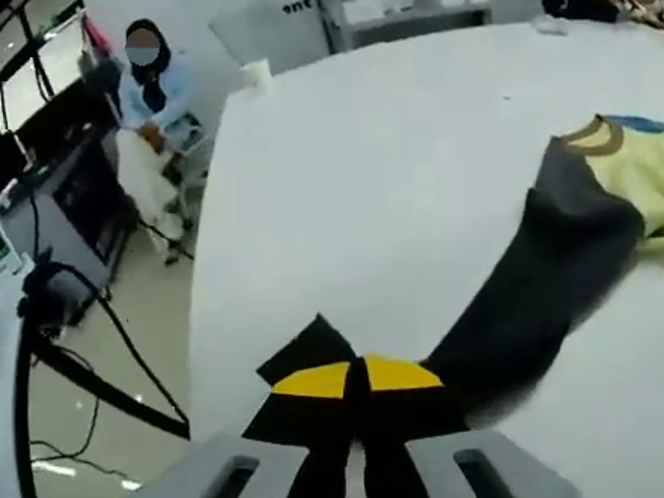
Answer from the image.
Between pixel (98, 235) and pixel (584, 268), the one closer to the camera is pixel (584, 268).
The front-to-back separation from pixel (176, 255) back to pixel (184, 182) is 0.3 meters.
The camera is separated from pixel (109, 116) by 1.6 meters.
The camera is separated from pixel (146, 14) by 1.6 meters.
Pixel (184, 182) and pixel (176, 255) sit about 0.6 meters from each other.
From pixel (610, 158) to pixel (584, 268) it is 0.2 meters.
